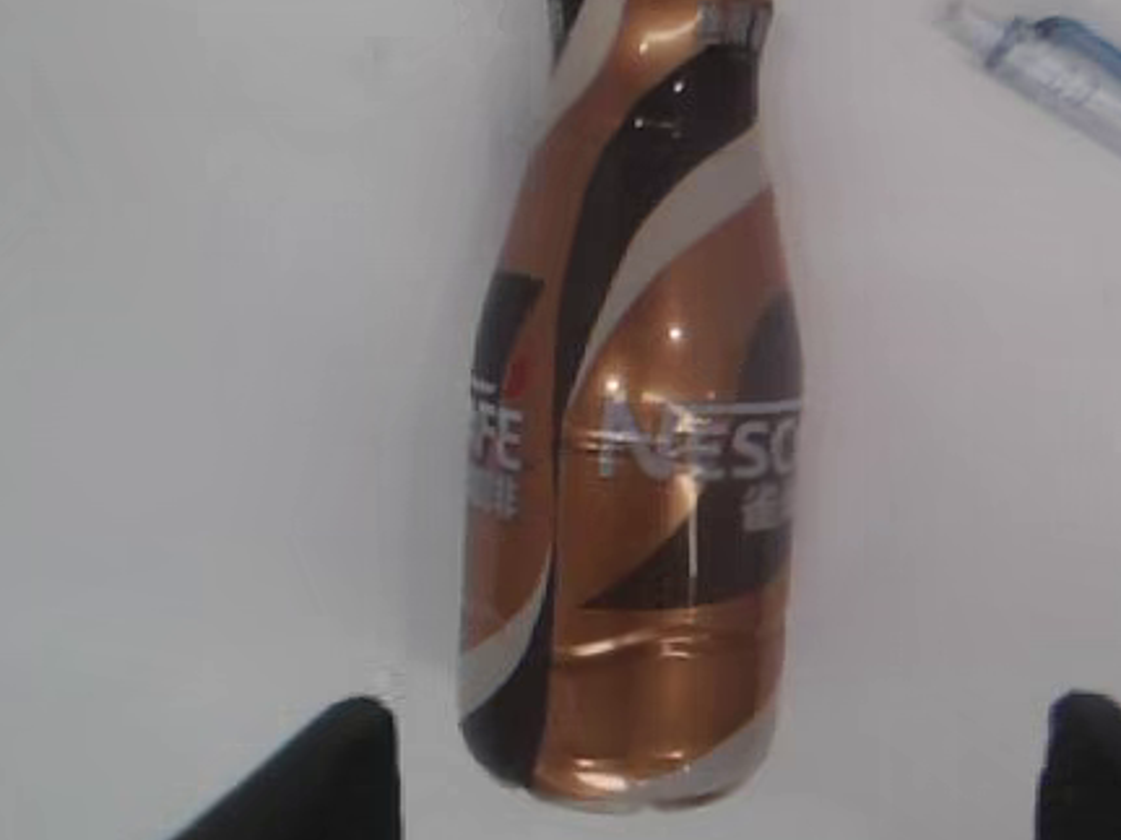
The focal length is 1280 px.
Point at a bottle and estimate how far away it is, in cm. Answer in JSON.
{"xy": [635, 362], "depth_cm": 19.7}
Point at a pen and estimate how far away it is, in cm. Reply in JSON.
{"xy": [1052, 63], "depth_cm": 23.8}
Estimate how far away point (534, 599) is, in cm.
20.4
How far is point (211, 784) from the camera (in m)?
0.264
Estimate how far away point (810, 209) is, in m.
0.248
